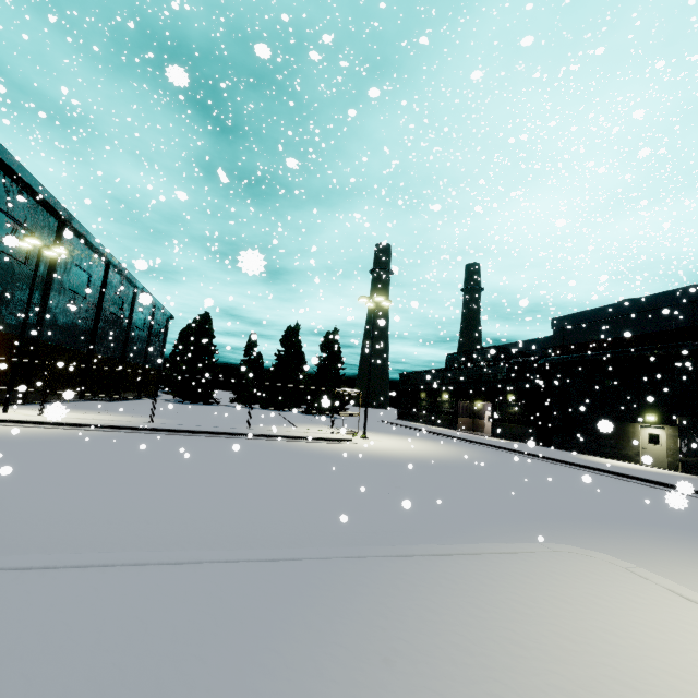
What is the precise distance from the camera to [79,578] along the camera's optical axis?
4.14 meters

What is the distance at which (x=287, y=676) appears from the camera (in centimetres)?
297

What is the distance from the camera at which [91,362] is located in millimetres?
37344

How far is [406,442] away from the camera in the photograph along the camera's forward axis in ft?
82.4

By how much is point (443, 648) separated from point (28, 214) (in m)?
35.4

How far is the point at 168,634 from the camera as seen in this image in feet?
11.0

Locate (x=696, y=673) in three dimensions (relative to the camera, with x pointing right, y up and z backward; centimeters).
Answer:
(343, -320, -345)

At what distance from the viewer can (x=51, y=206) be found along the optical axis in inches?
1052

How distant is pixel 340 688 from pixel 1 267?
32.4 m

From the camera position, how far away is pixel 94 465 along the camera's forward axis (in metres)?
10.7

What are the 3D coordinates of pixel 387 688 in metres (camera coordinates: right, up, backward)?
(0.33, -2.85, -2.93)

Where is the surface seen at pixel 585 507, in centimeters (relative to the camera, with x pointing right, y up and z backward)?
(729, -490, -1078)

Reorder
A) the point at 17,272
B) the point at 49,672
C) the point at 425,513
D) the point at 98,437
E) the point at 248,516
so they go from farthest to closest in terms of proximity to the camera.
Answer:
the point at 17,272
the point at 98,437
the point at 425,513
the point at 248,516
the point at 49,672

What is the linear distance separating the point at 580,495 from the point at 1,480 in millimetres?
17239

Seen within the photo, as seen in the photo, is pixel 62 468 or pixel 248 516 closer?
pixel 248 516

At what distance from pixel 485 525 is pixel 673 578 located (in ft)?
10.7

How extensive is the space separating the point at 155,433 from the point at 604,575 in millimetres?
19052

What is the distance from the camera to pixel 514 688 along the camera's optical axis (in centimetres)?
305

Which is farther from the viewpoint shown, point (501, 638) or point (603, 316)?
point (603, 316)

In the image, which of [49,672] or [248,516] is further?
[248,516]

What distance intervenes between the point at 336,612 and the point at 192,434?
17.0 m

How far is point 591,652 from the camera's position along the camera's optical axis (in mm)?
3627

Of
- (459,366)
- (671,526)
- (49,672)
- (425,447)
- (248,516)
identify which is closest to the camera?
(49,672)
